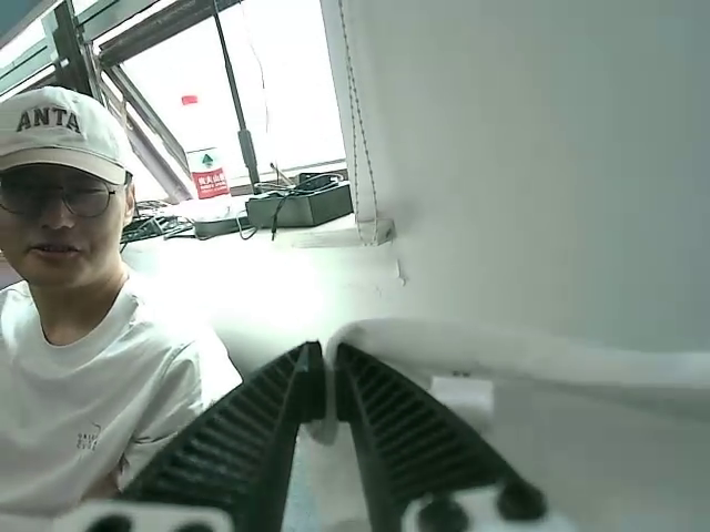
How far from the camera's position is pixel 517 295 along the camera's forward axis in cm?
64.4

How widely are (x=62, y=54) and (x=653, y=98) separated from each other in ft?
4.470

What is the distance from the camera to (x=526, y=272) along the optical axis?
0.628 metres

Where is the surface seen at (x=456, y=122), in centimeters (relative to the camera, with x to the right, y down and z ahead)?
(12.7, -17.9, 61.8)

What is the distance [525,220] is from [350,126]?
0.266 m

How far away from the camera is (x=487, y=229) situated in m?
0.638

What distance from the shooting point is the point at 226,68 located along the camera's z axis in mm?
1138

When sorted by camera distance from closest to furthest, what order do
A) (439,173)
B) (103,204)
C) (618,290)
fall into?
(103,204)
(618,290)
(439,173)

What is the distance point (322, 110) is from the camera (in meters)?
1.063

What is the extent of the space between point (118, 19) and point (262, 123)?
412 millimetres

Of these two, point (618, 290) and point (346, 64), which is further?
point (346, 64)

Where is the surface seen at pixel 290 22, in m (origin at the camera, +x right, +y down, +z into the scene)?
(-0.128, -0.497, 1.020)

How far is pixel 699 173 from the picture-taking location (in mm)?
497

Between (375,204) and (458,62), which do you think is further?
(375,204)

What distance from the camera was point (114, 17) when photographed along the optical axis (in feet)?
3.818

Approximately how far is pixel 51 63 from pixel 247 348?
3.216ft

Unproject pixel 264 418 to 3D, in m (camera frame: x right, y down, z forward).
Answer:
(-0.017, 0.029, 0.098)

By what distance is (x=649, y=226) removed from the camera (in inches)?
21.19

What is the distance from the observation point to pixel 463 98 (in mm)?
605

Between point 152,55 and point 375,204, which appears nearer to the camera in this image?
point 375,204

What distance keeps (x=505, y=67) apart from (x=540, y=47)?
41mm

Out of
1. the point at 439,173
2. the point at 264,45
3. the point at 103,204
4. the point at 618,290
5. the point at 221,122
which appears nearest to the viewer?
the point at 103,204

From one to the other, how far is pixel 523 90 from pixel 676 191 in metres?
0.192
